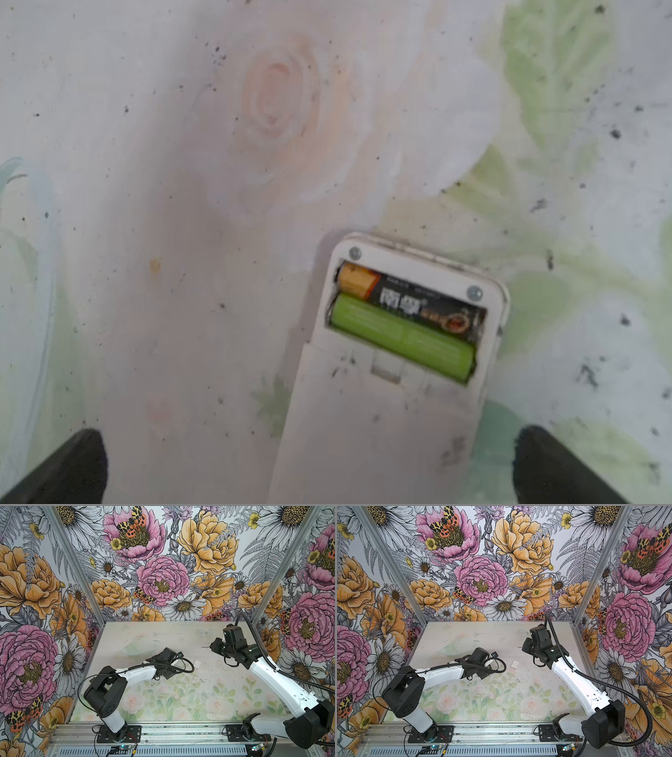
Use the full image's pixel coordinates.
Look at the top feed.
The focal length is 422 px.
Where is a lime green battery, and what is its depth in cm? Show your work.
Location: (403, 340)
Edges: (332, 306), (473, 367)
Apparent span = sqrt((473 - 332)^2 + (367 - 306)^2) = 154 px
Real span: about 4.4 cm
Depth = focal length * real span / apparent span = 422 * 4.4 / 154 = 12.1 cm
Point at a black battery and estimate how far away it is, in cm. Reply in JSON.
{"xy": [425, 301], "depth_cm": 12.7}
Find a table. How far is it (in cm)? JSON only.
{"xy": [116, 113], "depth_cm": 19.8}
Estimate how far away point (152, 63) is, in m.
0.188
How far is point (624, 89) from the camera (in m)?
0.113
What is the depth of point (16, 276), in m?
0.228
